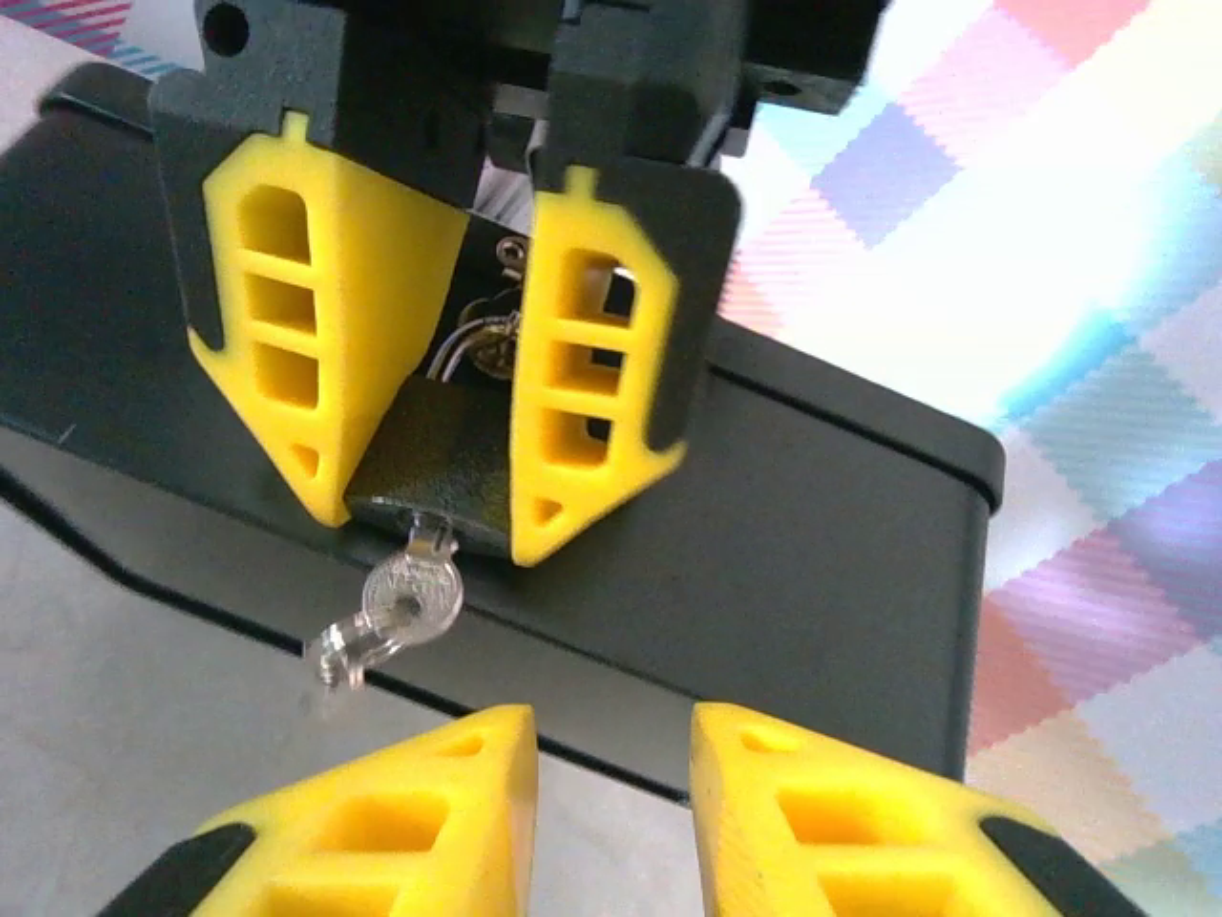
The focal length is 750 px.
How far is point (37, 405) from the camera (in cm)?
13.3
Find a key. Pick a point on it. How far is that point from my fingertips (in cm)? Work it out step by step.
Where the fingertips would meet: pixel (614, 744), depth ≈ 9.3 cm
Key: pixel (409, 600), depth ≈ 12.3 cm
Forward = object depth − fingertip depth = 12.3 − 9.3 = 3.0 cm
Right of the fingertips ≈ -3.3 cm
Down from the fingertips ≈ -1.2 cm
Distance = √(forward² + right² + down²) = √(3.0² + (-3.3)² + (-1.2)²) = 4.6 cm
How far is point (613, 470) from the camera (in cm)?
10.8
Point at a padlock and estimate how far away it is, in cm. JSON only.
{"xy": [455, 457], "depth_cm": 12.9}
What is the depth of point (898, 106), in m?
0.593
